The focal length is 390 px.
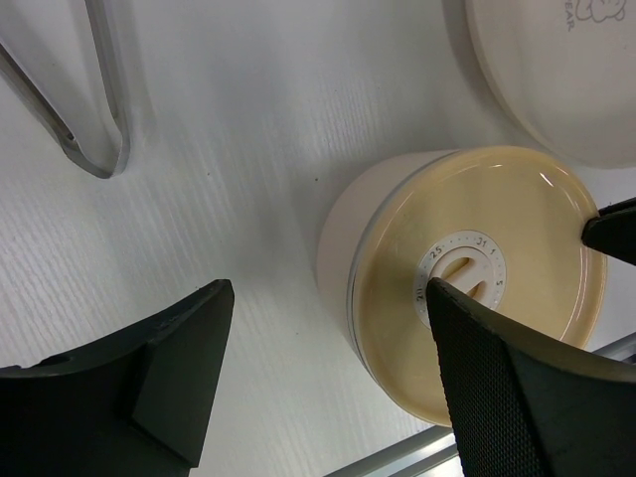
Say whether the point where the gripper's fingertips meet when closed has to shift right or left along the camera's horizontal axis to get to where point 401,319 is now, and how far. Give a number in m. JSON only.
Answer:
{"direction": "right", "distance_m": 0.029}

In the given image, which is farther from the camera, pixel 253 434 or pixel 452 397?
pixel 253 434

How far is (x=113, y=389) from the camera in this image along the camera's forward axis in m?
0.07

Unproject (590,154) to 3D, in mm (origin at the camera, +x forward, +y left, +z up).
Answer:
(222, -155, 49)

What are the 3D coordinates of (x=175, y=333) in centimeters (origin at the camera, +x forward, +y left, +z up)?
(9.7, 3.7, -2.4)

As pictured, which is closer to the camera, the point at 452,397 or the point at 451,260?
the point at 452,397

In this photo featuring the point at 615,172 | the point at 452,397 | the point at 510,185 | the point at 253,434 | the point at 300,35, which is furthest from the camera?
the point at 615,172

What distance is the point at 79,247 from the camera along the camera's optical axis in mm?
176

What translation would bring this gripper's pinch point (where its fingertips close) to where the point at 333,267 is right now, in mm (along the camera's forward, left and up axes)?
(24, -4, 6)

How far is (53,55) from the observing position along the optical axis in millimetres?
159

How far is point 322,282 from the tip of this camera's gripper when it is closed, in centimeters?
4.6

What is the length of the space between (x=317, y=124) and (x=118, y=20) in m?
0.10

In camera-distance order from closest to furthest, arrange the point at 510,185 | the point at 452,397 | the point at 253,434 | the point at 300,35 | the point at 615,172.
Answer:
the point at 452,397
the point at 510,185
the point at 300,35
the point at 253,434
the point at 615,172

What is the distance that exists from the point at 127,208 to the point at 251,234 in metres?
0.06

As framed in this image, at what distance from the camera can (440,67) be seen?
0.670ft

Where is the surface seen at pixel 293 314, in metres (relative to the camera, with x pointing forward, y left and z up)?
(0.210, 0.016, -0.041)

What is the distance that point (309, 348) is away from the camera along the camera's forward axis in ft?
0.71

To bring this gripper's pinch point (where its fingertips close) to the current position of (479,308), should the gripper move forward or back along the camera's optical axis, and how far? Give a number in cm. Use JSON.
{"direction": "back", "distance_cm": 3.9}

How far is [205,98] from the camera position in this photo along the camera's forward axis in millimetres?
177

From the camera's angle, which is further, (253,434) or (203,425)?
(253,434)

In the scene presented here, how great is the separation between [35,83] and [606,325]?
36.6 cm

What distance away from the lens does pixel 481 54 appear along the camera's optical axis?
193mm

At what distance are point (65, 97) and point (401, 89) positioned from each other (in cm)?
15.6

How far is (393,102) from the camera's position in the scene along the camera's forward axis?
201 mm

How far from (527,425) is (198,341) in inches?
3.38

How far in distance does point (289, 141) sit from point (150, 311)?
10.8cm

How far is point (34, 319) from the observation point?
0.18 metres
